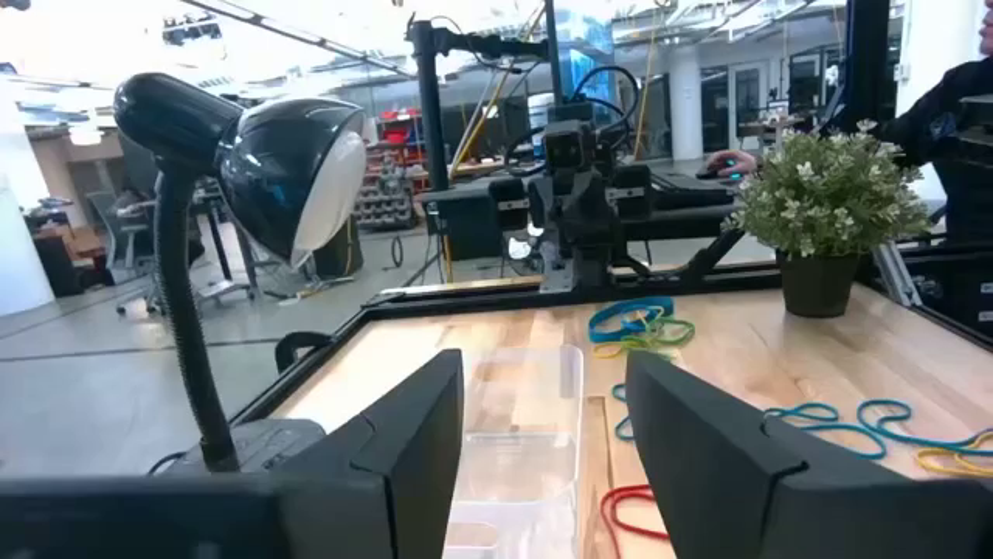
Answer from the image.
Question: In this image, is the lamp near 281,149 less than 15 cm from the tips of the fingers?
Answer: No

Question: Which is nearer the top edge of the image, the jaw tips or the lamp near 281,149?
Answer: The lamp near 281,149

